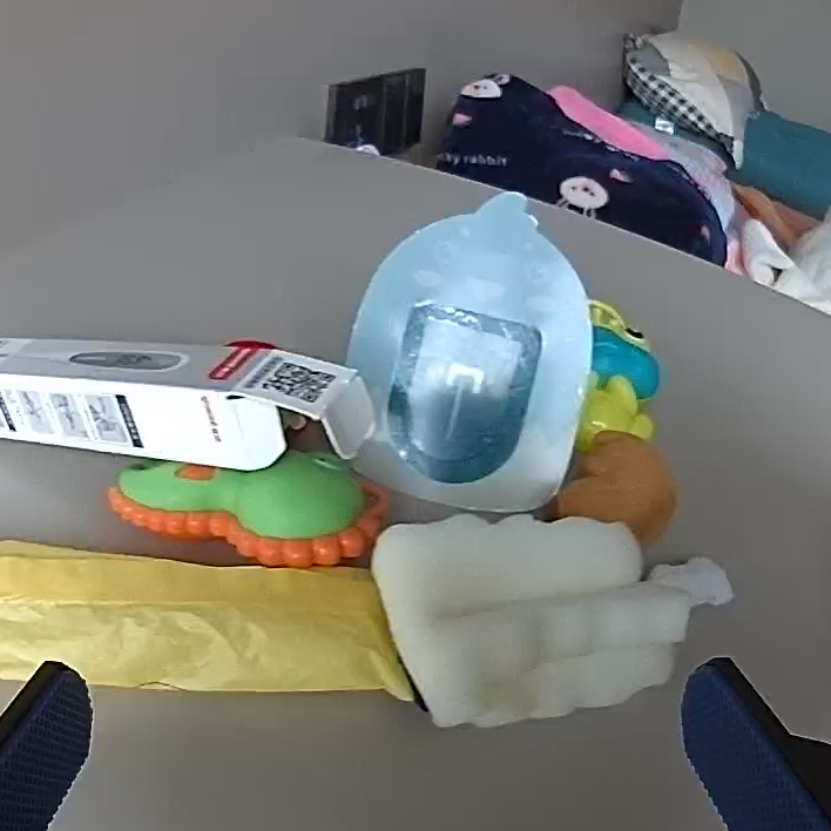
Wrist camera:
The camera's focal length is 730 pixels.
Question: Which is it in the photo: is the small white carton at (208, 406) to the left or to the right of the light blue bottle-shaped package?
Answer: left

Question: Based on the image, is the light blue bottle-shaped package more than 50mm across? True or false?
Answer: true

